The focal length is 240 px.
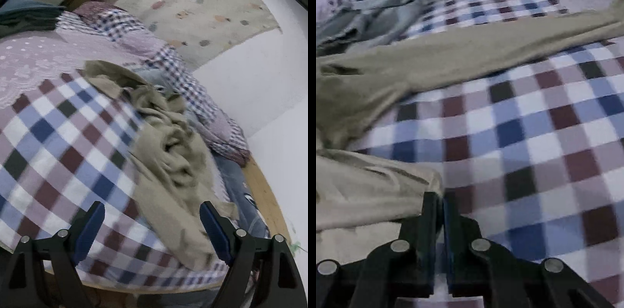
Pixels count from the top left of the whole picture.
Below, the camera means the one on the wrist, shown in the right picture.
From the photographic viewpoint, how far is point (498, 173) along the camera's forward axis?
0.182 metres

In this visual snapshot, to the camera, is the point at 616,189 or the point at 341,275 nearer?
the point at 341,275

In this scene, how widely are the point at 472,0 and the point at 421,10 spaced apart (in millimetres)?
109

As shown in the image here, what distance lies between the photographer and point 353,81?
0.772 ft

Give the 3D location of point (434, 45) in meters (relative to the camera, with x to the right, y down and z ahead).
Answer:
(-0.050, -0.160, 0.321)

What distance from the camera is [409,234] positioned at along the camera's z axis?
0.087 metres

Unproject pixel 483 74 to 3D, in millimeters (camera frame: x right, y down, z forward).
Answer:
(16, -85, 246)

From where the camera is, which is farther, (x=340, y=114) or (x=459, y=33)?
(x=459, y=33)

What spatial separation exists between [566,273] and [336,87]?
0.264m

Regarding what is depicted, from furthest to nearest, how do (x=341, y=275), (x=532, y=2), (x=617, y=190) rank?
(x=532, y=2), (x=617, y=190), (x=341, y=275)

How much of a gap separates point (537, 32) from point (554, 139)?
0.196m

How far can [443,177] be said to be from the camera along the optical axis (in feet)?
0.637

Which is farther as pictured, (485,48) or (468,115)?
(485,48)

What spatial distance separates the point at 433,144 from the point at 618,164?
157mm

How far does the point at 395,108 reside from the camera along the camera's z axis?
0.791 feet

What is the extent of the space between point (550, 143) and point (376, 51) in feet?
0.939

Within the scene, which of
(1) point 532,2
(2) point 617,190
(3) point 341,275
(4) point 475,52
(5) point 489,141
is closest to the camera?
(3) point 341,275

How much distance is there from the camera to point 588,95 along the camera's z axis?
191 millimetres

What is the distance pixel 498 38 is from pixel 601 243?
0.291 m

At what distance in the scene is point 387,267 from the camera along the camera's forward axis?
2.59 inches

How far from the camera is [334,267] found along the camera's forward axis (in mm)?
61

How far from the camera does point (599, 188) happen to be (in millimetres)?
146

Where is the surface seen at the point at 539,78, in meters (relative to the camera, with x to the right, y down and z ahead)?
(0.070, -0.072, 0.218)
